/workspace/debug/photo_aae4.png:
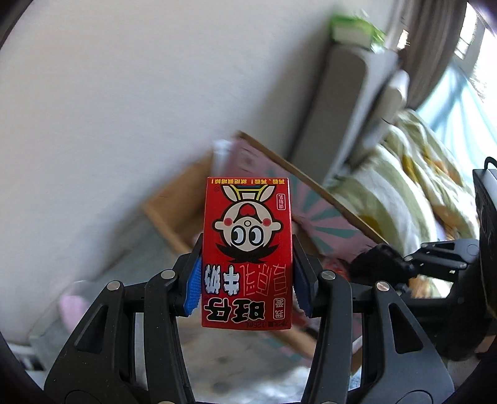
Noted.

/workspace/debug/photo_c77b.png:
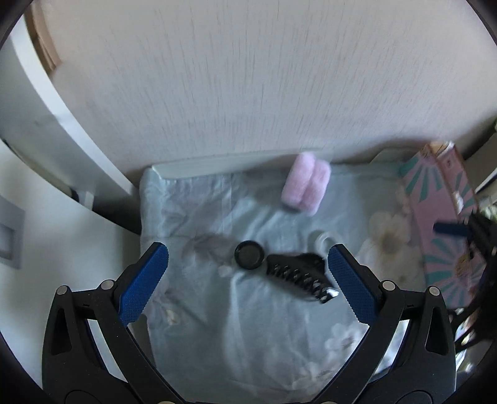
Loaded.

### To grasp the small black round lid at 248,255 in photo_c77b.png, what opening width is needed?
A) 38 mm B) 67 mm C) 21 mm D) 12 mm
A

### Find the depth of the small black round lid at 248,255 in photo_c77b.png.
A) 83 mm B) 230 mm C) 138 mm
B

